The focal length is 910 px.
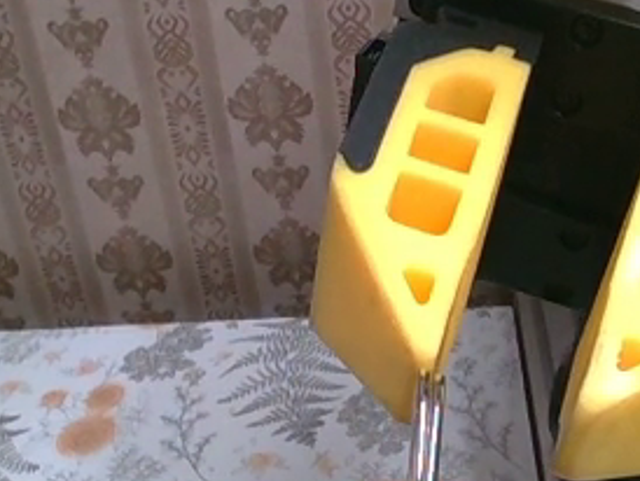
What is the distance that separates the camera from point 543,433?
58.9 centimetres

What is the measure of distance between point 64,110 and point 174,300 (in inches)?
7.64

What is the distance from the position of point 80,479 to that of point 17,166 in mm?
293

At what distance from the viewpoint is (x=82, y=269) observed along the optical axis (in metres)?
0.831

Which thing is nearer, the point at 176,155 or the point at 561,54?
the point at 561,54

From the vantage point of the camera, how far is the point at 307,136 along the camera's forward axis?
2.425ft

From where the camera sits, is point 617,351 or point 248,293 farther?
point 248,293

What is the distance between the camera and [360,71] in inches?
7.99

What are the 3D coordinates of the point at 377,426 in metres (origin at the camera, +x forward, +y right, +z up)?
(0.625, 0.040, -0.126)

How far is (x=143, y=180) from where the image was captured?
30.66 inches

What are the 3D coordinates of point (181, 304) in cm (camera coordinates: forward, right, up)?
(83.8, -12.3, -5.7)

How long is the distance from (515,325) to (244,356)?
0.211 metres

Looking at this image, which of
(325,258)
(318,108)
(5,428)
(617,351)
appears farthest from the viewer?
(318,108)

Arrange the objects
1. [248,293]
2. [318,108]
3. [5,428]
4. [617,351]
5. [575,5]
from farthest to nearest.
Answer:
1. [248,293]
2. [318,108]
3. [5,428]
4. [575,5]
5. [617,351]

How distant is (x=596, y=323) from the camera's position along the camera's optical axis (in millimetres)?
133

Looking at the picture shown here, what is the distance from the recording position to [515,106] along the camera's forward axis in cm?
15.2

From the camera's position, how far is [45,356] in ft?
2.457

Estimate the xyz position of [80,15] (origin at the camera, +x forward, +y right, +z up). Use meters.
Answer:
(0.712, -0.184, 0.175)

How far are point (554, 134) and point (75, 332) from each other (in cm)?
64.7

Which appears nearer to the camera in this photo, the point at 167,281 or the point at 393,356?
the point at 393,356

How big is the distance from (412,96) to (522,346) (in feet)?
1.816

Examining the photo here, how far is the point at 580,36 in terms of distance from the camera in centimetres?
17.1

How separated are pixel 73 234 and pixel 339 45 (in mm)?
294
